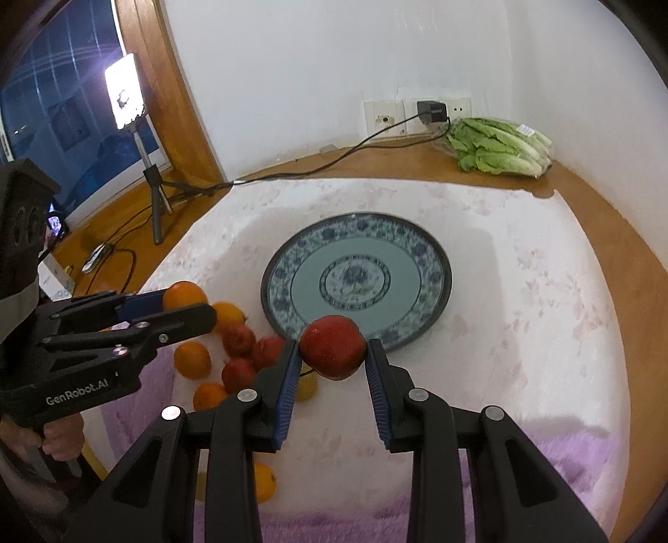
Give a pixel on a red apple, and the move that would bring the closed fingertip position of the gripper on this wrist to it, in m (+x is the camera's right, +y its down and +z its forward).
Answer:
(332, 346), offset (-0.002, -0.008, -0.019)

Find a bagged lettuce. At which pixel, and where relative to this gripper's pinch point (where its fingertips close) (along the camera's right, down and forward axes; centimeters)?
(501, 146), offset (28.1, -26.4, 19.7)

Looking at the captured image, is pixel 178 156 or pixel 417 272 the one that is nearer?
pixel 417 272

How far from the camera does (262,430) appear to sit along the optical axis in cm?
6.7

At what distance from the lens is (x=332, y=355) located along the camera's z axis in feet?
0.357

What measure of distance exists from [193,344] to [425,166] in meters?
0.423

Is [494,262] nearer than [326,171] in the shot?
Yes

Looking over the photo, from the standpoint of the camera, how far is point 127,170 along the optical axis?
48.0 centimetres

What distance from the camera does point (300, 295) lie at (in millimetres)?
242

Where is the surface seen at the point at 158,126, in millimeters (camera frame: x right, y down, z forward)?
(-361, -316, 364)

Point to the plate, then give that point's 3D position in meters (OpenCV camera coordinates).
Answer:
[430,250], at (0.093, -0.029, 0.239)

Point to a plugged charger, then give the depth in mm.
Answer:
(432, 112), 393 mm

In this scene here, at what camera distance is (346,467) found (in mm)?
141

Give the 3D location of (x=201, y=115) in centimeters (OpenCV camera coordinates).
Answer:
(-27.0, -33.2, 38.9)

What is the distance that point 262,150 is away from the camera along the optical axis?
0.485m

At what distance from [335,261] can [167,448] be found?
0.757ft

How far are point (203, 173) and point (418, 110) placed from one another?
1.594 ft

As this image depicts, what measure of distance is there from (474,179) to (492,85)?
364 millimetres

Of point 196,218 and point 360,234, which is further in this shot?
point 196,218

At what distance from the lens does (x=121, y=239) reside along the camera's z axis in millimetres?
488

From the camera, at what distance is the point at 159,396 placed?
0.180 m
